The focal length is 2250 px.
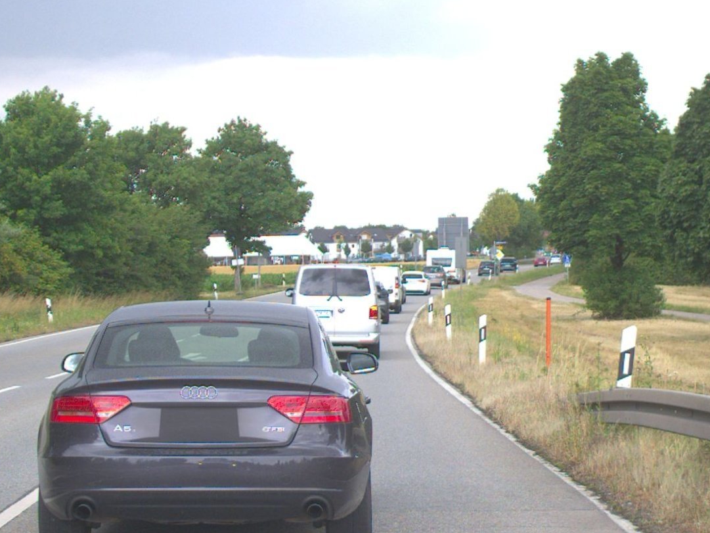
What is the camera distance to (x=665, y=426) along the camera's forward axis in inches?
701

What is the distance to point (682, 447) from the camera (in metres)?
17.0

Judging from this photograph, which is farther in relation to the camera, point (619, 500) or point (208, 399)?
point (619, 500)

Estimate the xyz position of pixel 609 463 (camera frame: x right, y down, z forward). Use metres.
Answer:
(2.02, 1.55, 17.83)

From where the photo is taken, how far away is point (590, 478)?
17428 millimetres

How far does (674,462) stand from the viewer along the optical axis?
1527 centimetres

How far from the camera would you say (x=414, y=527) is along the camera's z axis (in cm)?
1404

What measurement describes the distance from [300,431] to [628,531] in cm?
343

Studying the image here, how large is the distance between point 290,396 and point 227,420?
34 cm

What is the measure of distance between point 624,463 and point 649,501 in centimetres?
257

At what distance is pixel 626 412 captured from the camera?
20.7m

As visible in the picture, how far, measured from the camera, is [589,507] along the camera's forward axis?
15131 mm

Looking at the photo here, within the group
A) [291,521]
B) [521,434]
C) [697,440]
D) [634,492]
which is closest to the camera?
[291,521]

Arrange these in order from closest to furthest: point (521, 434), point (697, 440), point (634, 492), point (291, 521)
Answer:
point (291, 521)
point (634, 492)
point (697, 440)
point (521, 434)

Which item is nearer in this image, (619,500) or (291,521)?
(291,521)

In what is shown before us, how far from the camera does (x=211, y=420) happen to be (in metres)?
11.2

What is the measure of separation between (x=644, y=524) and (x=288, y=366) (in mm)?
3468

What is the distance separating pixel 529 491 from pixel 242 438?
550 centimetres

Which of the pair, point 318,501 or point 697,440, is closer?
point 318,501

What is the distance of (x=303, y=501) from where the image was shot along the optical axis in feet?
36.6

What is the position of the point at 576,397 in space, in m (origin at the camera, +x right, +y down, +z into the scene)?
(2.40, 1.41, 24.39)

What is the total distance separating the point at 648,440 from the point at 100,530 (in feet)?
25.2

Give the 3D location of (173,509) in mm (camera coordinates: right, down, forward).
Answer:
(-895, 1190, 11109)
